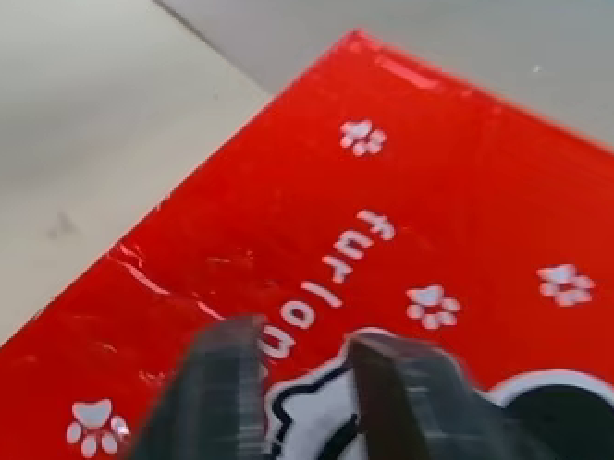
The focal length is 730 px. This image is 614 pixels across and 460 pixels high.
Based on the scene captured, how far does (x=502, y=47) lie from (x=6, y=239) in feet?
0.781

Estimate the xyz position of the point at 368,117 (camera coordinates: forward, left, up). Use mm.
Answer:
(189, -15, 28)

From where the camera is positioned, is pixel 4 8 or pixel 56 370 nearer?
pixel 56 370

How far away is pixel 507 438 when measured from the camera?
7.7 cm

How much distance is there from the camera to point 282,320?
0.143 metres

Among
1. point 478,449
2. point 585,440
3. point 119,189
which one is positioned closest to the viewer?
point 478,449

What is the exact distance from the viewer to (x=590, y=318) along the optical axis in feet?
0.494

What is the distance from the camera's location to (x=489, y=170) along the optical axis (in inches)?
7.09

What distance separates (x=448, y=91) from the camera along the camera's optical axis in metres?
0.195

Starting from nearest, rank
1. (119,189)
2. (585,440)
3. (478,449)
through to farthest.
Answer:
(478,449) < (585,440) < (119,189)

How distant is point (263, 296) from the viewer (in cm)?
14.8

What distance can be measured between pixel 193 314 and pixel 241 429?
7.3 centimetres

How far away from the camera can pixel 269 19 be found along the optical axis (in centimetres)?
33.8

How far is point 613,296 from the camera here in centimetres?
15.5

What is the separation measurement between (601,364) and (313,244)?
63 mm

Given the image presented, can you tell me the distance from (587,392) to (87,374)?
0.312 ft

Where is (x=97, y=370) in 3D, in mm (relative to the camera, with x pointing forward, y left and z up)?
(137, 41, -27)

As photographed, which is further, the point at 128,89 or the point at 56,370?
the point at 128,89

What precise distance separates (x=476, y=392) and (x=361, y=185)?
0.095 meters

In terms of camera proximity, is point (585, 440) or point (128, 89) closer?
point (585, 440)

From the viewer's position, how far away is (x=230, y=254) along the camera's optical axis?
0.156 m

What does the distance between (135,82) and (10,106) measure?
0.050 m

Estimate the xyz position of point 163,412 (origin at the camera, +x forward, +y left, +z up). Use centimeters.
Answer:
(7.9, 1.6, -2.0)
